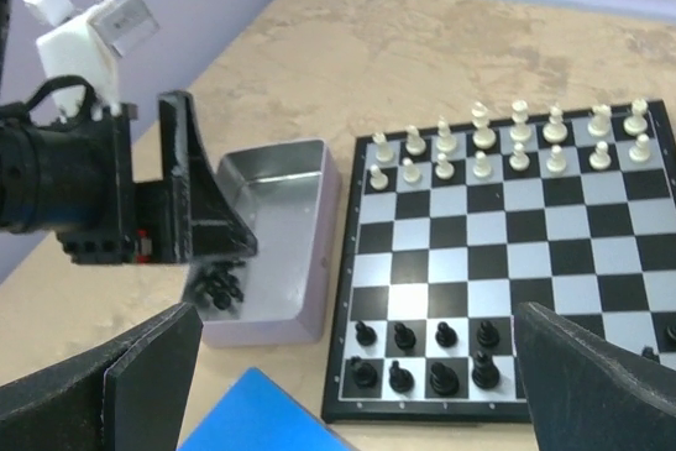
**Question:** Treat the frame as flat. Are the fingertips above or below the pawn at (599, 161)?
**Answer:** Below.

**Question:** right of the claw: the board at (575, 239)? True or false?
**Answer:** True.

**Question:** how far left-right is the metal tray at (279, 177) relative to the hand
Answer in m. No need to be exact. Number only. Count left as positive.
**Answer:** +0.08

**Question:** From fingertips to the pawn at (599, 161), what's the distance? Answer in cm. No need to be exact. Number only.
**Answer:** 37

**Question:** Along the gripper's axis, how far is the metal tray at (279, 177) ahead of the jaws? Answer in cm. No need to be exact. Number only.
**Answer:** 33

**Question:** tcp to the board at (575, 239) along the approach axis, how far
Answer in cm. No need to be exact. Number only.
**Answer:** 19

